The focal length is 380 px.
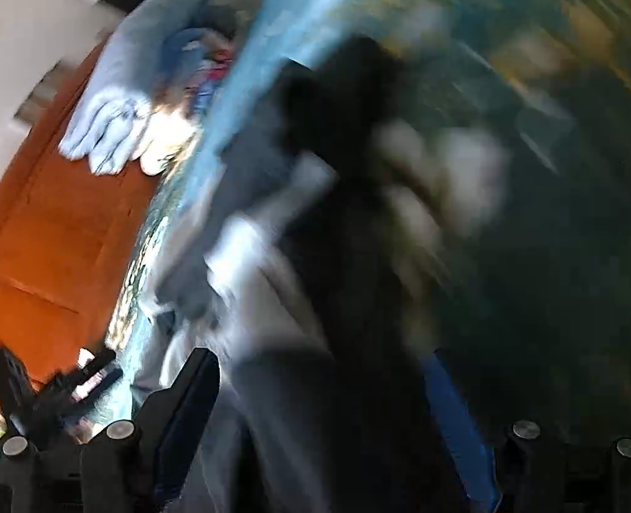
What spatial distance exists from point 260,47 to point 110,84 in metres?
0.463

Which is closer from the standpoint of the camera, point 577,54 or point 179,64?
point 577,54

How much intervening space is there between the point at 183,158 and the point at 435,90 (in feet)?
3.512

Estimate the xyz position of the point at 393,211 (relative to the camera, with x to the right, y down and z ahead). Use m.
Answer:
(0.040, -0.023, 0.191)

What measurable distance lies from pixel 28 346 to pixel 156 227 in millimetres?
590

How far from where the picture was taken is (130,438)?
0.227ft

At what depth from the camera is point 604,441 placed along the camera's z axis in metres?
0.073

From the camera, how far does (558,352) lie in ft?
0.320

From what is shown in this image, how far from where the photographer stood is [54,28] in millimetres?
1374

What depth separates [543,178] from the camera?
123 mm

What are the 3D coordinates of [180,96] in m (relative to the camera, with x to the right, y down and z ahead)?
(-0.439, -0.519, 1.104)

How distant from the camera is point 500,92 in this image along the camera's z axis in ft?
0.512

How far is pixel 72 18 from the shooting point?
4.750 feet

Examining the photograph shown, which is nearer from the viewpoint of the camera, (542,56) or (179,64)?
(542,56)

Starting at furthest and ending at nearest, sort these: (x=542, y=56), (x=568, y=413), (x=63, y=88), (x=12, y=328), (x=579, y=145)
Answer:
(x=63, y=88) > (x=12, y=328) > (x=542, y=56) > (x=579, y=145) > (x=568, y=413)

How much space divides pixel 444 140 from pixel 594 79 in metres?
0.084

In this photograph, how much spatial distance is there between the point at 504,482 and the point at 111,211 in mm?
1431

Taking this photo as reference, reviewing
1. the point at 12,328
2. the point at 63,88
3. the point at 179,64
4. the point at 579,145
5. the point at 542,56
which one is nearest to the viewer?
the point at 579,145

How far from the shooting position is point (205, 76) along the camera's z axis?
1176 mm

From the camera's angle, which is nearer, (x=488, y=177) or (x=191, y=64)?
(x=488, y=177)

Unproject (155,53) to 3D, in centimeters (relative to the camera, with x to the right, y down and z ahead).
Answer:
(-51.2, -64.5, 101.0)

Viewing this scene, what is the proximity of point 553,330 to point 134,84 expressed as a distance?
115.2 cm

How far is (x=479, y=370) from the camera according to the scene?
119 mm
